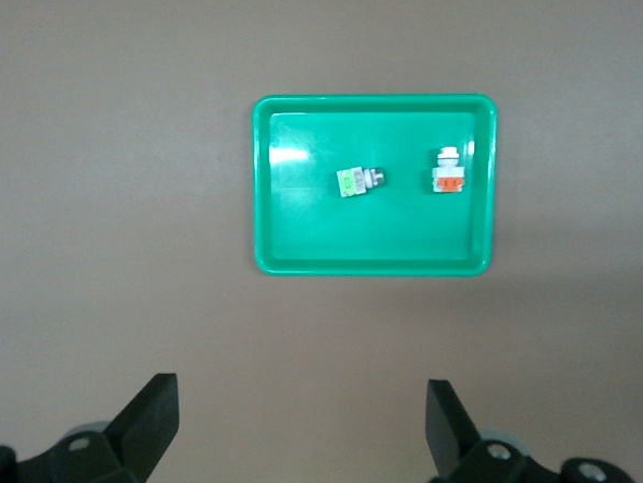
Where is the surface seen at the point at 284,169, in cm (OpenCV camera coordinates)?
(-5.3, -10.5, 61.9)

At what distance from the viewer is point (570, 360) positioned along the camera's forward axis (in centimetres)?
63.6

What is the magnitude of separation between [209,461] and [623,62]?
864 millimetres

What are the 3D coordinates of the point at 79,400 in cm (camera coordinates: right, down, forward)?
(-39.1, 25.7, 68.1)

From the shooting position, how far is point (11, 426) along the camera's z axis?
0.692 meters

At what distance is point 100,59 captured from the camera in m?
0.611

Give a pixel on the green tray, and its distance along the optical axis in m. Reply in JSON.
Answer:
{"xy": [305, 240], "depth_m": 0.632}

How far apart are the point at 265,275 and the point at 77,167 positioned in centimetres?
32.2

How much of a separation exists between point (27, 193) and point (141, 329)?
267 mm

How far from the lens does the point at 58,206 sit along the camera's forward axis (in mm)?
642

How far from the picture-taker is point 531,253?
24.34 inches

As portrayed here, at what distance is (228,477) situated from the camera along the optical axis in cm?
68.7

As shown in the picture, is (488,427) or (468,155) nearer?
(468,155)

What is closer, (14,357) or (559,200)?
(559,200)

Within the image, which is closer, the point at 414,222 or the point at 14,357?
the point at 414,222

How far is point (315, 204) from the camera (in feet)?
2.046

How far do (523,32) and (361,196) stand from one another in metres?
0.320

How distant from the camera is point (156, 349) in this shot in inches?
26.15
